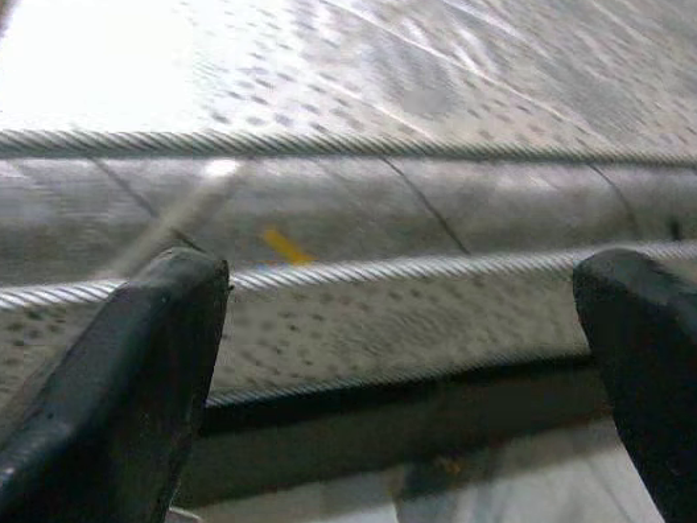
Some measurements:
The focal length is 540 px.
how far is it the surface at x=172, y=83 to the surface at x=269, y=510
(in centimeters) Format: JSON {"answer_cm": 43.9}
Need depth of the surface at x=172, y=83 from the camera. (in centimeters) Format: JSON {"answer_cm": 28.8}
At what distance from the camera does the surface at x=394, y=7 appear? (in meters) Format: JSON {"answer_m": 0.422}
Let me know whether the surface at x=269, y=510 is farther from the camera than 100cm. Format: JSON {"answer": false}
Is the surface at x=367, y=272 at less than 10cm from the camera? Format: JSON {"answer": false}
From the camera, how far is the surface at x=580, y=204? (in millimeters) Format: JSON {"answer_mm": 336}
